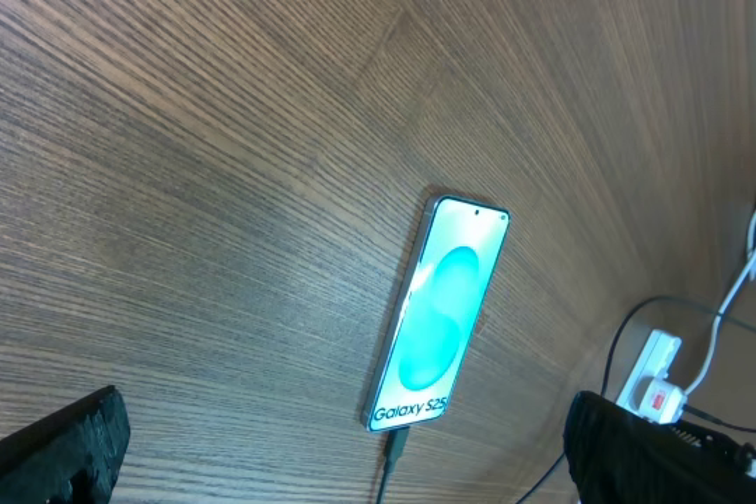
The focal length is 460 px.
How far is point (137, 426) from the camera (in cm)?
18.4
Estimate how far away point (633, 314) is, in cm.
50.2
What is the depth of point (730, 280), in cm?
73.6
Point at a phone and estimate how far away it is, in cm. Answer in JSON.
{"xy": [462, 230], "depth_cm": 25.7}
